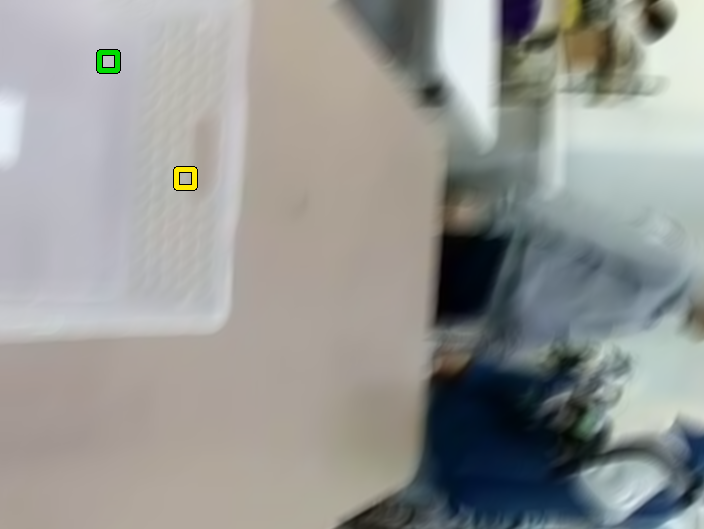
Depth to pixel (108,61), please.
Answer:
about 0.463 m
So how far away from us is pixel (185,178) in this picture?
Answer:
about 0.480 m
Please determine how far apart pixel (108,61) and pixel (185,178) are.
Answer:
about 0.091 m
